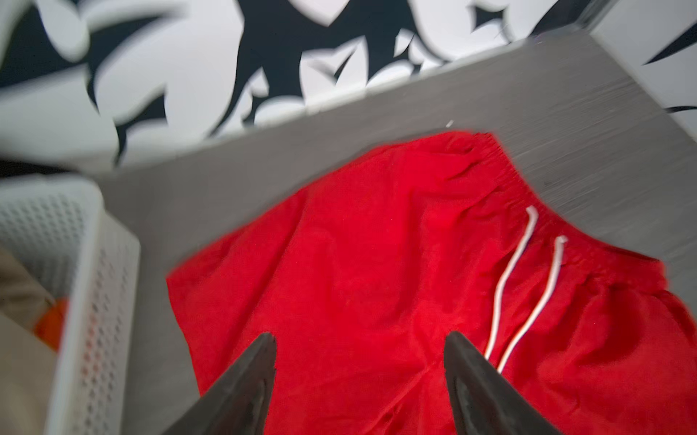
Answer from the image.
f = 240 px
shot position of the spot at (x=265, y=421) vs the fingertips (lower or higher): lower
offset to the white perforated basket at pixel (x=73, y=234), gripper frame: left 35 centimetres / down 8 centimetres / forward 21 centimetres
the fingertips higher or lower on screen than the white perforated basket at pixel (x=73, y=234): lower
